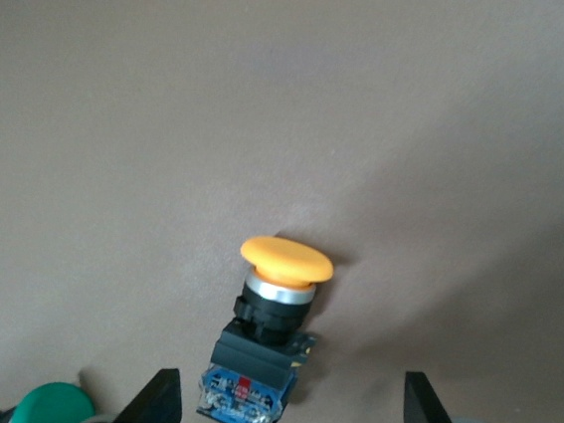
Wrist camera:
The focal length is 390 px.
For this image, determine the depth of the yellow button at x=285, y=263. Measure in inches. The z-distance from the camera to the yellow button at x=285, y=263 is 5.9 in.
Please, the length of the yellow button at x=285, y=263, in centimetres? Taking its longest dimension, the yellow button at x=285, y=263 measures about 3.7 cm.
